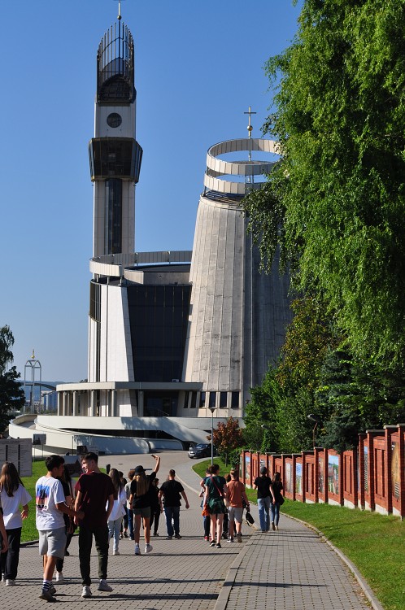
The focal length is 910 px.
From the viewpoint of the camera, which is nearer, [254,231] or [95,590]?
[95,590]

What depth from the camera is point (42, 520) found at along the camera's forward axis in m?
10.4

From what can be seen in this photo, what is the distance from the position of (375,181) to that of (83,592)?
27.0 feet

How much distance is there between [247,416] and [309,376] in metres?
27.2

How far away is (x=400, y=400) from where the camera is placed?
22.8 metres

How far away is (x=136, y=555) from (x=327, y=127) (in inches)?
321

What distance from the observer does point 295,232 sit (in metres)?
21.2

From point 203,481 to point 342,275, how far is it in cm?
525

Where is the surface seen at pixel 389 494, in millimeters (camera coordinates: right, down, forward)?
(4073, 4109, 19750)

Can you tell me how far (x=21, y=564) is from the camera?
47.1 ft

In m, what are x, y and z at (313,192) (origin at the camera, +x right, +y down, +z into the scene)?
(2.02, -2.05, 16.52)

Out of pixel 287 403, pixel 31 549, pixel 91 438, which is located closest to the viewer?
pixel 31 549

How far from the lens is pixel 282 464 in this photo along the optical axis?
122 ft

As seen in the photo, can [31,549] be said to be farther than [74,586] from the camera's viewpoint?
Yes

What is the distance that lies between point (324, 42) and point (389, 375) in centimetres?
906

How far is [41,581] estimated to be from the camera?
1197 centimetres

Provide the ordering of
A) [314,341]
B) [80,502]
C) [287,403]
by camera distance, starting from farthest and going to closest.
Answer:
[287,403], [314,341], [80,502]

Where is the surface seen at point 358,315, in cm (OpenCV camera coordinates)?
(262, 18, 1530)

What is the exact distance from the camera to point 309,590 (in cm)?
1045

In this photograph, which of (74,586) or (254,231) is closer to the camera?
(74,586)

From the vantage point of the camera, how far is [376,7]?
582 inches

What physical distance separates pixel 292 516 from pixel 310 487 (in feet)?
20.6

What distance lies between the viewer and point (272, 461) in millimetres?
39250
